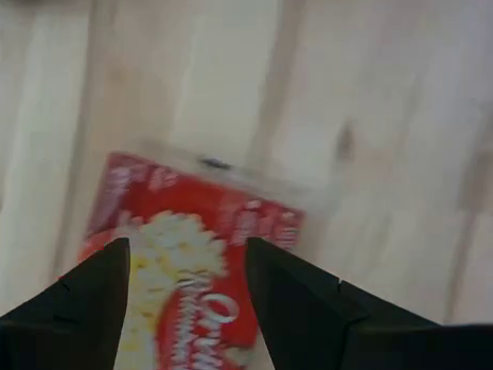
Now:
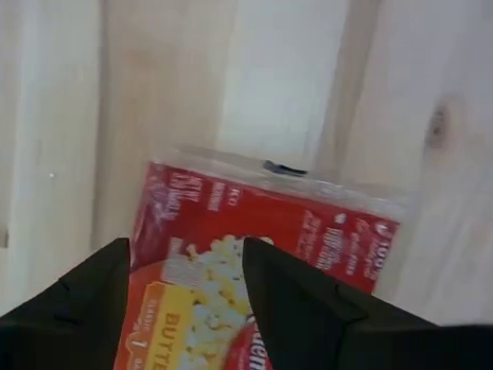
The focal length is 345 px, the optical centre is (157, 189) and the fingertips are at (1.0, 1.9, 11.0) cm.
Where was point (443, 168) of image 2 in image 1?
[350, 173]
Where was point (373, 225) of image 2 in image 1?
[283, 212]
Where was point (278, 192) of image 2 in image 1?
[210, 181]
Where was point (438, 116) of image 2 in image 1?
[346, 135]
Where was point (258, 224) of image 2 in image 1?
[191, 204]
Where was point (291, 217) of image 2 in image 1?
[216, 201]
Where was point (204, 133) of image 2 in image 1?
[159, 133]
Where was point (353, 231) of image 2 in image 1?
[266, 215]
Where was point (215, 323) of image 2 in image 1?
[153, 285]
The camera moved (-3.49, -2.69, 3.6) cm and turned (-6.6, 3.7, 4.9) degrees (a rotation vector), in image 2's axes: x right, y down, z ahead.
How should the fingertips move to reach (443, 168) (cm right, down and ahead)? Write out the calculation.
Same point in image 1: (350, 173)
Lens distortion: small
With the camera's turn undone = (350, 173) rotated by (6.6, -3.7, -4.9) degrees = (321, 119)
Shift in x = 321 - 443 = -122 px
Pixels from centre = 321 - 157 = 164 px
Depth = (focal length * move right - pixels from centre * move ahead) / shift = (345 * (-3.49) - 164 * 3.6) / (-122) = (-1204.05 - 590.4) / (-122) = -1794.45 / (-122) = 14.7 cm
Right of the camera ≈ 12.4 cm
Down from the camera ≈ -0.9 cm
From the fingertips = (right, down, depth) - fingertips = (12.4, -0.9, 14.7) - (1.0, 1.9, 11.0) = (11.4, -2.8, 3.7) cm
Would closing now pinch that exact spot? no
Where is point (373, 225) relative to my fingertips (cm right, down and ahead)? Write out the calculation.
Same point in image 1: (283, 212)
Lens distortion: small
With the camera's turn undone = (283, 212) rotated by (6.6, -3.7, -4.9) degrees = (258, 162)
Shift in x = 258 - 373 = -115 px
Pixels from centre = 258 - 157 = 101 px
Depth = (focal length * move right - pixels from centre * move ahead) / shift = (345 * (-3.49) - 101 * 3.6) / (-115) = (-1204.05 - 363.6) / (-115) = -1567.65 / (-115) = 13.6 cm
Right of the camera = (x - centre x) * depth / focal length = (373 - 157) * 13.6 / 345 = 8.5 cm
Down from the camera = (y - centre y) * depth / focal length = (225 - 189) * 13.6 / 345 = 1.4 cm
From the fingertips = (right, down, depth) - fingertips = (8.5, 1.4, 13.6) - (1.0, 1.9, 11.0) = (7.5, -0.5, 2.6) cm
Would closing now pinch that exact spot? no
